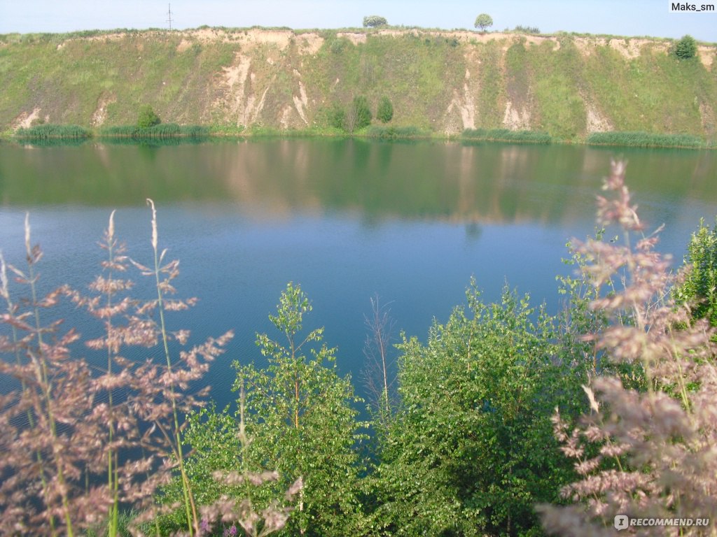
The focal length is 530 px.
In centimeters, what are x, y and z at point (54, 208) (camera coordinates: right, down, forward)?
(-1635, -322, 2877)

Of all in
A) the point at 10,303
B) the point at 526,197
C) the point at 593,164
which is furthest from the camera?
the point at 593,164

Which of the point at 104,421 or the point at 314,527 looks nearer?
the point at 104,421

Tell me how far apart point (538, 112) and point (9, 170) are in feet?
176

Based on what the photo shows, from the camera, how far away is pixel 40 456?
2.59 meters

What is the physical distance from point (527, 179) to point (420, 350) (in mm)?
32762

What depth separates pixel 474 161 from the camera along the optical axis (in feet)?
153

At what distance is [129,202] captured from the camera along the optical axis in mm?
30734

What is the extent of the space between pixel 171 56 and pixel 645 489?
74.0 m

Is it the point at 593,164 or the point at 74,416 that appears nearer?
the point at 74,416

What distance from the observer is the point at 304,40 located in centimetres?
7050

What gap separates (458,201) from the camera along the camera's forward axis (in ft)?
109

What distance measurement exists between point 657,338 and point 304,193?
1251 inches

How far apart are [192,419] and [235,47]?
7069 cm

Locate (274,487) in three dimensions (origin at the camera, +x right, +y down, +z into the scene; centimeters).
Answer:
(-114, 296, 721)

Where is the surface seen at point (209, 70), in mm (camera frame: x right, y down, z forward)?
(-18456, -24536, 66250)

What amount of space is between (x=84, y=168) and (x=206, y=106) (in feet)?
88.2

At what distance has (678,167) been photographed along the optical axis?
44.7 m

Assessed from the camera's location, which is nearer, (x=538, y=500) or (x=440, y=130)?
(x=538, y=500)

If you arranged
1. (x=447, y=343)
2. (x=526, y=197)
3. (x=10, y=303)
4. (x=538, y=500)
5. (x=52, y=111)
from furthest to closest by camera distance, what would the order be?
(x=52, y=111)
(x=526, y=197)
(x=447, y=343)
(x=538, y=500)
(x=10, y=303)

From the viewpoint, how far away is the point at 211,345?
3.39 m

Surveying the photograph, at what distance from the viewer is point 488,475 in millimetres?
7809

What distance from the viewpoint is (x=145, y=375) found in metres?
2.85
